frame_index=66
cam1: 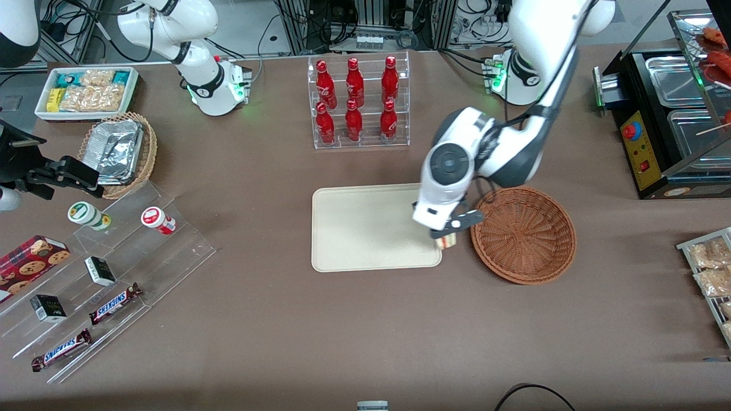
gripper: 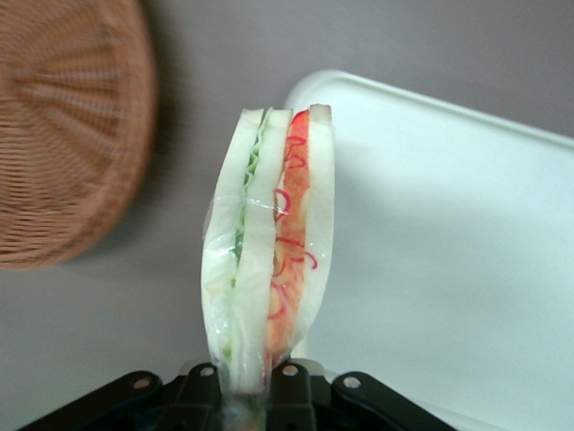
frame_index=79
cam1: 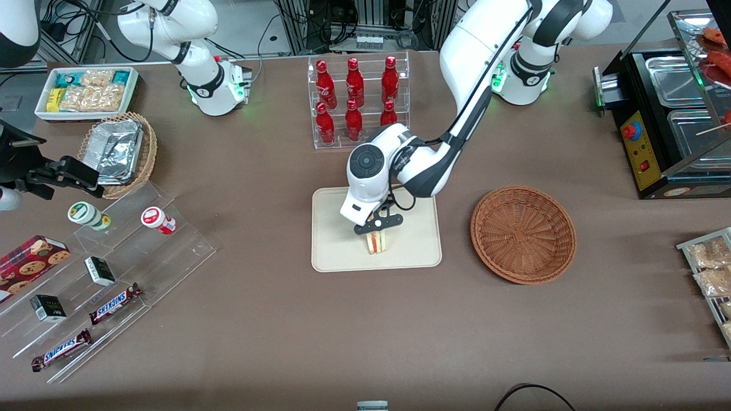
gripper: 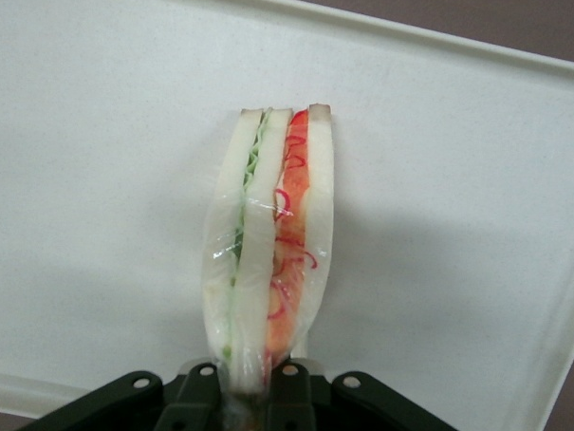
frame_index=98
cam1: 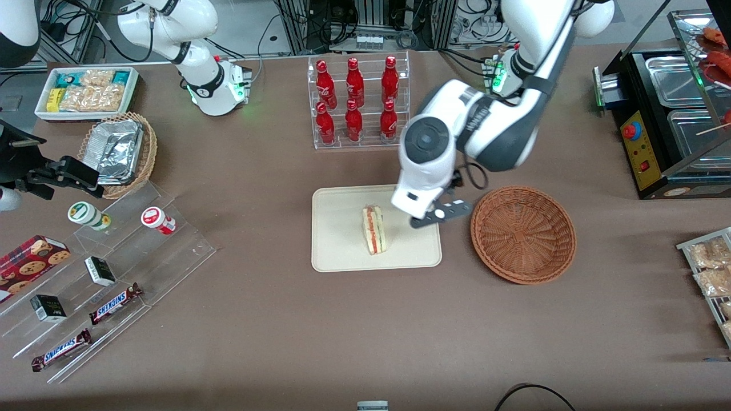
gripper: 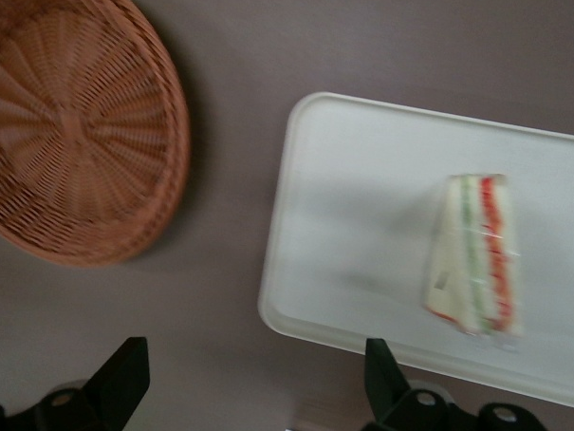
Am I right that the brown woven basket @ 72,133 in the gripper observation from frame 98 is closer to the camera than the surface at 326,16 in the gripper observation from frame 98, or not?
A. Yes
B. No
B

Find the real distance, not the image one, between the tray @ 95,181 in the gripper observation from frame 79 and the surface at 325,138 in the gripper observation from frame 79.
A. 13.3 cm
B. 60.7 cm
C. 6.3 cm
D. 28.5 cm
A

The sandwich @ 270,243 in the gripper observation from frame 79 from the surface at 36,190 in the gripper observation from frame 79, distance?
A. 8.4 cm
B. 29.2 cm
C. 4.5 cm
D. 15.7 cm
D

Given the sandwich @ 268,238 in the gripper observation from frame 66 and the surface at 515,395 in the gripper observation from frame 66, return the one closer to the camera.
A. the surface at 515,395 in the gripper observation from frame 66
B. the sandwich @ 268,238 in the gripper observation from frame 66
B

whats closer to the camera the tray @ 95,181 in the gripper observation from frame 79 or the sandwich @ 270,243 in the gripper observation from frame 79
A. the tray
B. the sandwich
B

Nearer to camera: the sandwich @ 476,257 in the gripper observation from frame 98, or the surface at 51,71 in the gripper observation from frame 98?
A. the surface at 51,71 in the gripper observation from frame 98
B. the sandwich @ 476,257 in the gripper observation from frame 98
B

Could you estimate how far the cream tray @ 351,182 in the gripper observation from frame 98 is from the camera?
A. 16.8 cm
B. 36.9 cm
B

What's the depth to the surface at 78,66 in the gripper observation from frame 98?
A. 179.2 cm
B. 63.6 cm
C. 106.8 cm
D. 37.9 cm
D

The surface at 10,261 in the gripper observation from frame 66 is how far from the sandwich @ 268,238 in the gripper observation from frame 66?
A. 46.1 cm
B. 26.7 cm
B

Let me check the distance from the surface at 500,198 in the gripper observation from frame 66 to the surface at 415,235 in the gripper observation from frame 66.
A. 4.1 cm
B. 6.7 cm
B

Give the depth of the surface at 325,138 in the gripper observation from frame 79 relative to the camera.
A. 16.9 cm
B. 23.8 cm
A

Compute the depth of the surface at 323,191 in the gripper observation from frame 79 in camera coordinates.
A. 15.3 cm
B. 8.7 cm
A

